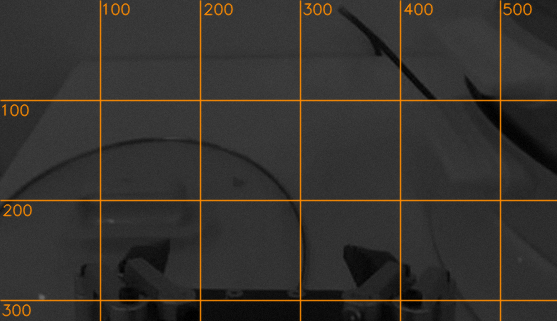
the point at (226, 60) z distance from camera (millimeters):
608
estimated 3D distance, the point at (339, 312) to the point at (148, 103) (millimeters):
422
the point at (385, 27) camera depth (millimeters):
625
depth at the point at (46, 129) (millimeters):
467
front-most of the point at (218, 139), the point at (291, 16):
point at (218, 139)
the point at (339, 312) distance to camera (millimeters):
153
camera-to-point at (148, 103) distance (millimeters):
514
